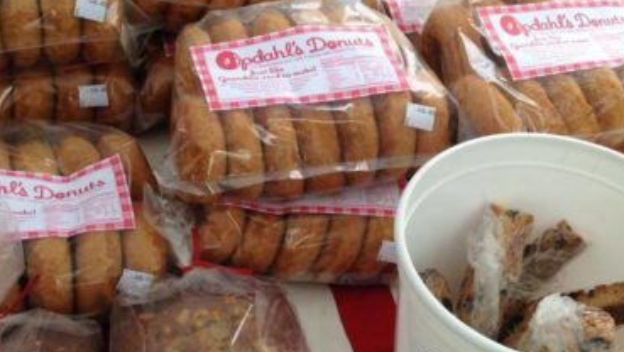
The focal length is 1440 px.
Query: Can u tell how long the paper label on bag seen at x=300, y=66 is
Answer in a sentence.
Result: It's about 142 mm long.
